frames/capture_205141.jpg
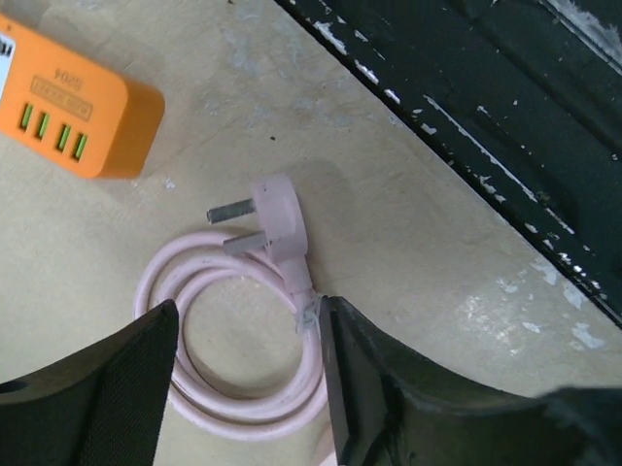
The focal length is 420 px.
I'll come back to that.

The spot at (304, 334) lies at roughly 7.5 inches from the camera.
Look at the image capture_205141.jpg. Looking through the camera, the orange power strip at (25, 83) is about 7.0 inches away.
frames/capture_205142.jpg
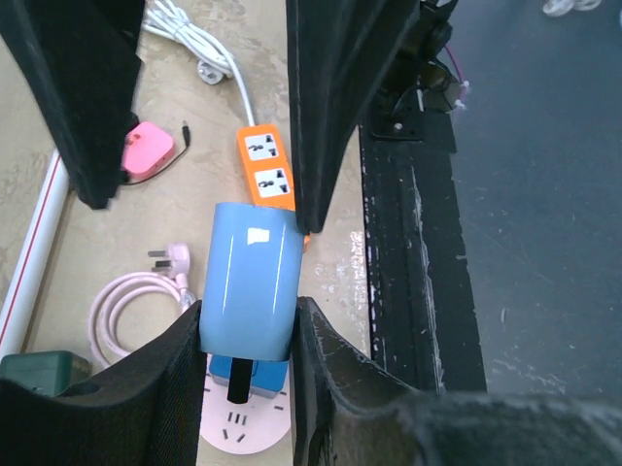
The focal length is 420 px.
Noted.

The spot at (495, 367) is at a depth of 16.9 inches.
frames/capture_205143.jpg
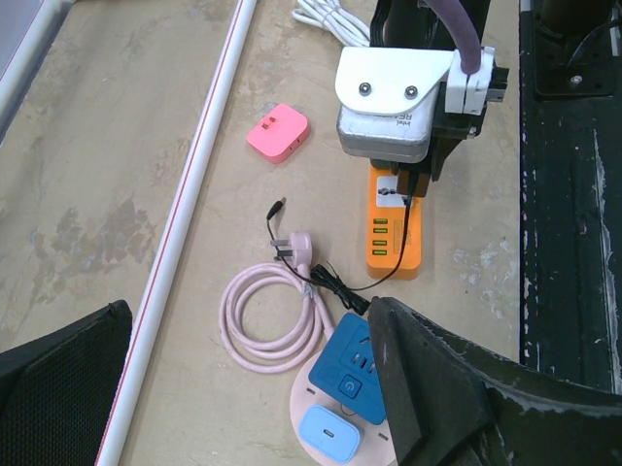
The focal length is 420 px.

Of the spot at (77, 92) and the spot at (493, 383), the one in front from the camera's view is the spot at (493, 383).
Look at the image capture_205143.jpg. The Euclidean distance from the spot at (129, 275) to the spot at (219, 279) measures 4.5 inches.
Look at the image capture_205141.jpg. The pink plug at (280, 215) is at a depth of 7.3 inches.
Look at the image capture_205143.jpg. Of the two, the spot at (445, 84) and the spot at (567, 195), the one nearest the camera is the spot at (445, 84).
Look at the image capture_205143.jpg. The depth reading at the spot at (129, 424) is 15.1 inches.
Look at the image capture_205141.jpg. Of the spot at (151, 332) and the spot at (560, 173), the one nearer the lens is the spot at (151, 332).
